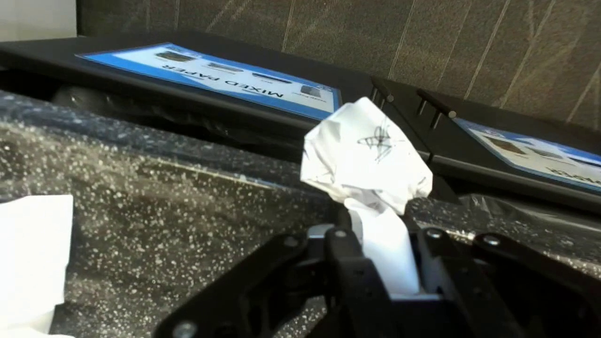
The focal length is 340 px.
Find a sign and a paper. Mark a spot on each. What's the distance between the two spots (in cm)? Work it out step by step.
Sign: at (167, 62), depth ≈ 43.2 cm
Paper: at (364, 165), depth ≈ 15.0 cm
Gap in the image plane ≈ 23.6 cm
Depth gap = 43.2 - 15.0 = 28.2 cm
Straight-line distance = √(gap in the image plane² + depth gap²) = √(23.6² + 28.2²) = 36.8 cm
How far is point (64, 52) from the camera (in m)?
0.364
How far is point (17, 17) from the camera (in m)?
0.800
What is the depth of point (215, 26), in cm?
94.1
